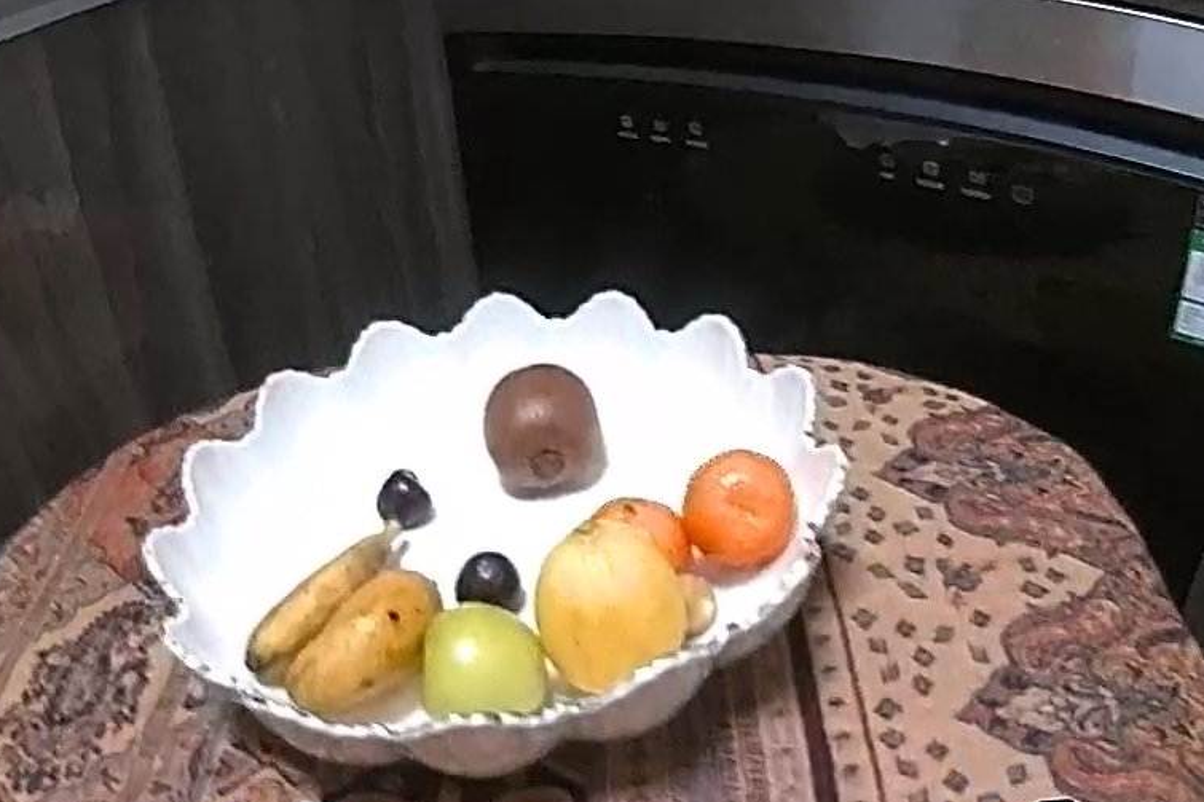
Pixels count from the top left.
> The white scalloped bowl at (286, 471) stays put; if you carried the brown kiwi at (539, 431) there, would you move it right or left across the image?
left
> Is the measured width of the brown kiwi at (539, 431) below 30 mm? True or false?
false
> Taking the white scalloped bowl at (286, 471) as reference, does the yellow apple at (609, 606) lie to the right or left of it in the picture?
right
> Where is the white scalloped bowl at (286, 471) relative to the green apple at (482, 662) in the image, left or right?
left
